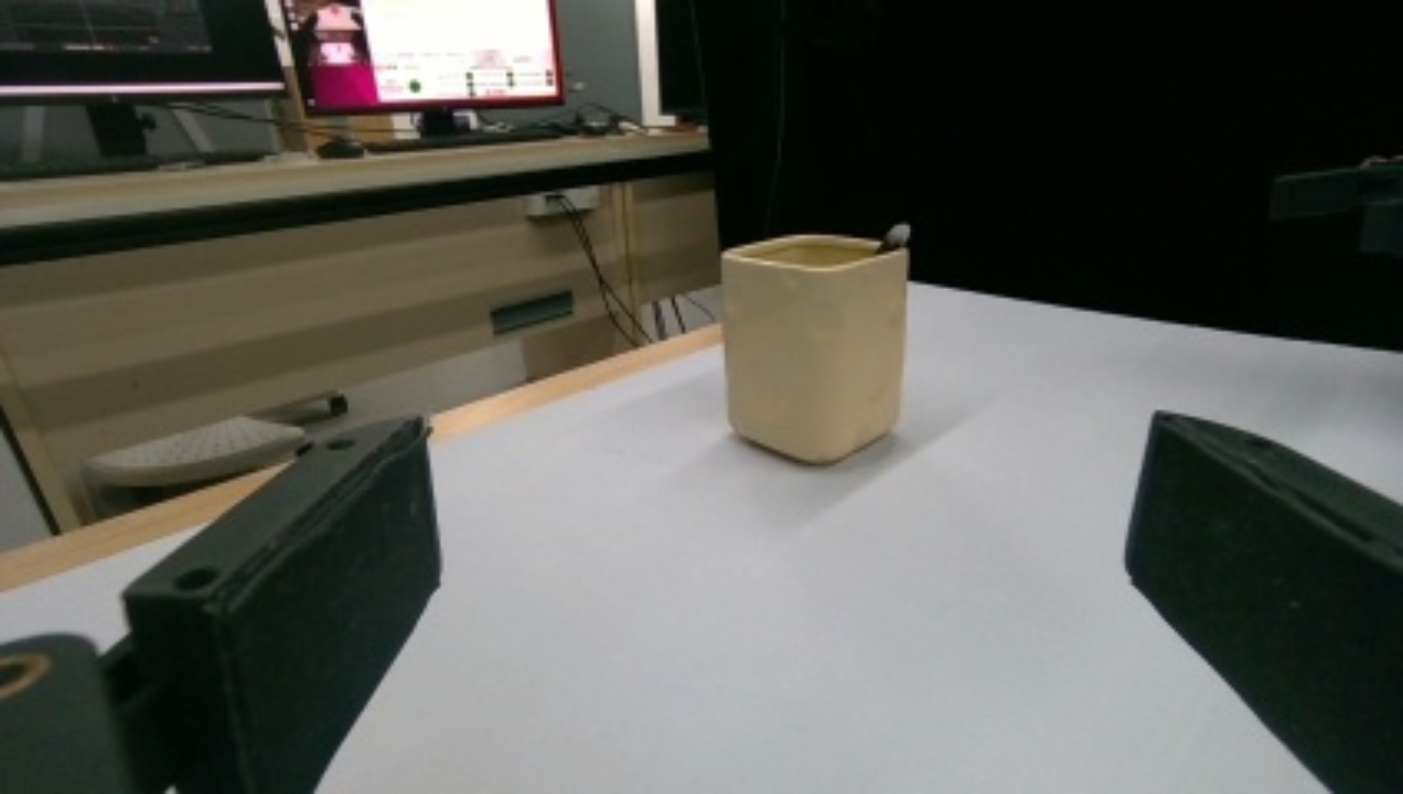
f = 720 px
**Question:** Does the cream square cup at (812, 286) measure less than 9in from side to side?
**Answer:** Yes

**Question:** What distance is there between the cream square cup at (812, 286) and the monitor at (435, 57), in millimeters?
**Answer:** 1634mm

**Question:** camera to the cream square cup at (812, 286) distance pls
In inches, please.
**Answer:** 13.6in or so.

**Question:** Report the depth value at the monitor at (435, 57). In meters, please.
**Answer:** 1.647m, roughly.

